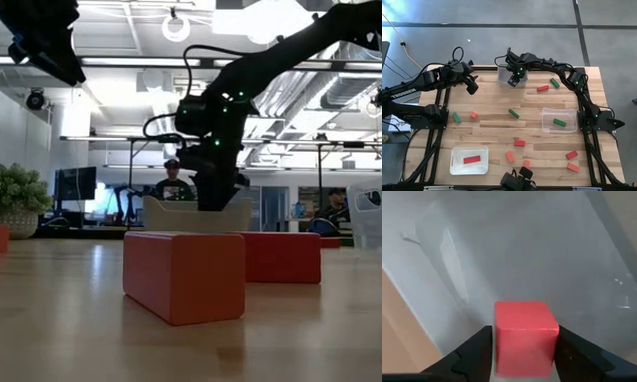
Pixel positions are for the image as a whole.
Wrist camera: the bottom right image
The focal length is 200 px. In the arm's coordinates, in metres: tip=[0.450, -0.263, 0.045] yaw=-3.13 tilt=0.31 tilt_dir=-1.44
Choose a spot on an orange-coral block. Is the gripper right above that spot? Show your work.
Orange-coral block: at (526, 338)
Spot straight below the gripper: (524, 332)
Gap right in the image ≈ 0.000 m
Gap up in the image ≈ 0.002 m
Image right, in the arm's axes = (cos(yaw), sin(yaw)) = (cos(-3.13), sin(-3.13)) = (-1.000, -0.012)
Image up, in the arm's axes = (-sin(yaw), cos(yaw)) = (0.012, -1.000)
Move = gap right · image right + gap up · image up = 0.000 · (-1.000, -0.012) + 0.002 · (0.012, -1.000) = (0.000, -0.002) m
Target = tip + move = (0.450, -0.263) + (0.000, -0.002) = (0.450, -0.265) m
Distance to move = √(0.000² + (-0.002)²) = 0.002 m
Lined up (within 0.02 m)? 0.002 < 0.02, so yes
